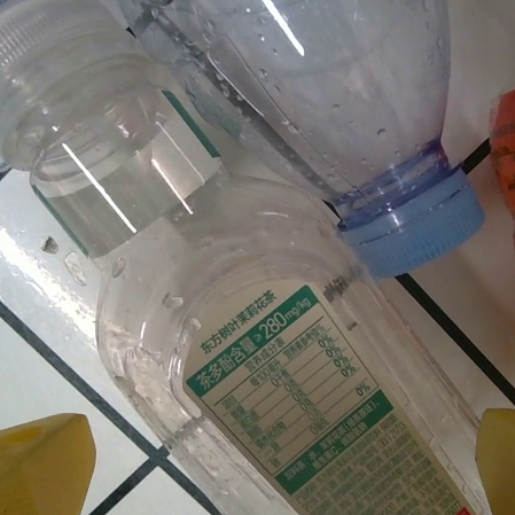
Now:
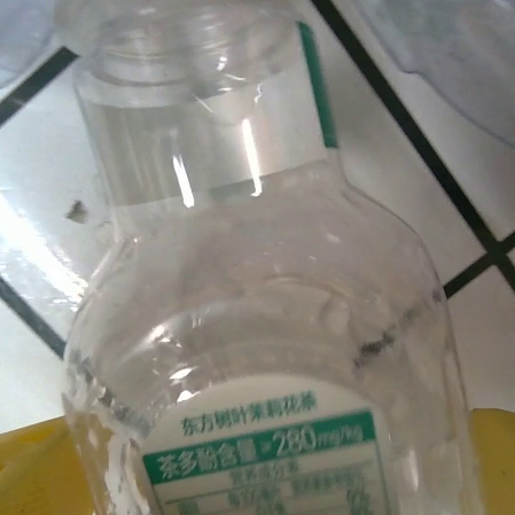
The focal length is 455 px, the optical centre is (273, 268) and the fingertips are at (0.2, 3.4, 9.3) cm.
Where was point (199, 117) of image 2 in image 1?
[119, 179]
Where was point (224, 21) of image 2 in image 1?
[115, 105]
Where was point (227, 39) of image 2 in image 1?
[121, 117]
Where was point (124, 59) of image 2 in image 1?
[57, 161]
